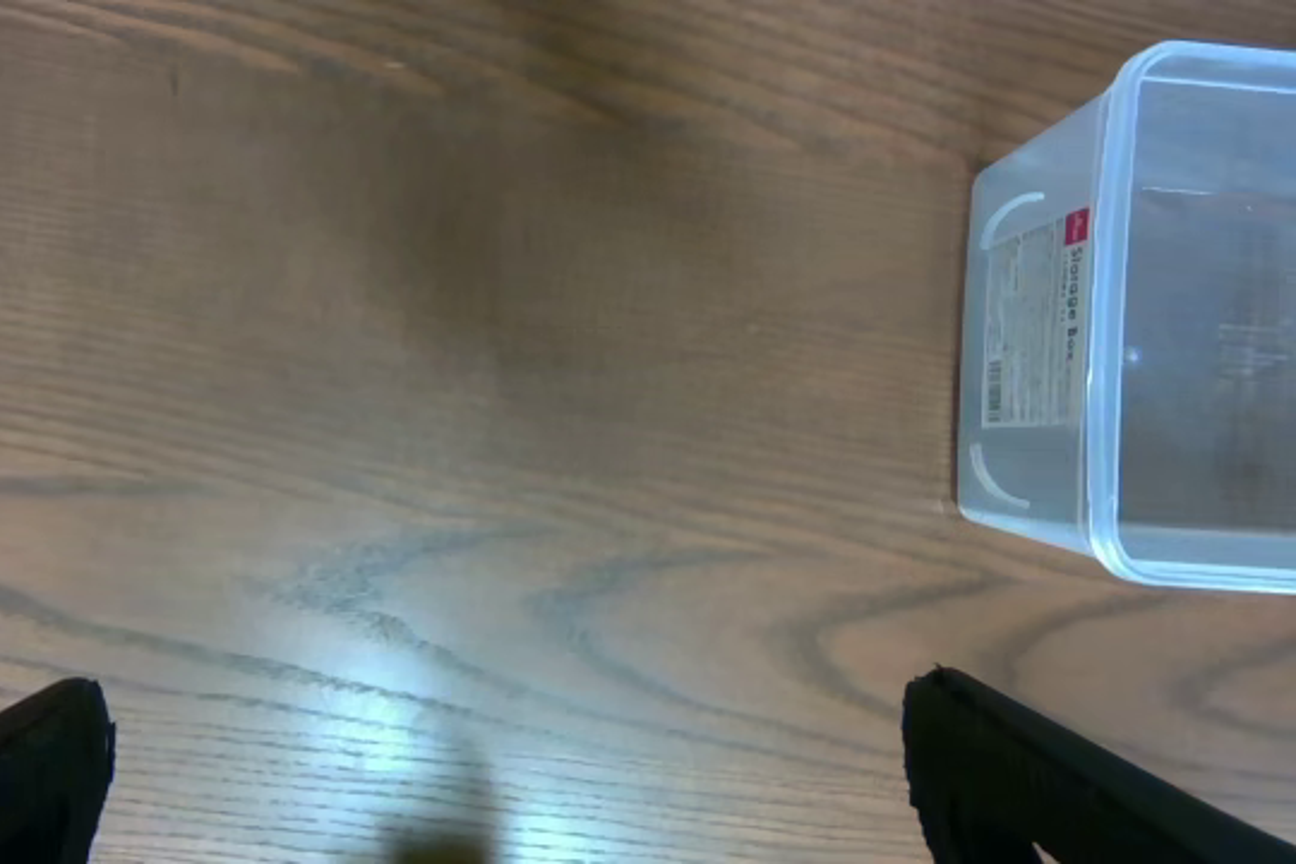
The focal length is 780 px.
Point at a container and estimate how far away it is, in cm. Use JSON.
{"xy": [1074, 370], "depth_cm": 26.9}
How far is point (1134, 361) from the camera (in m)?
0.37
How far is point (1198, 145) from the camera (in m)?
0.36
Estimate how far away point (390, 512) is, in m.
0.34
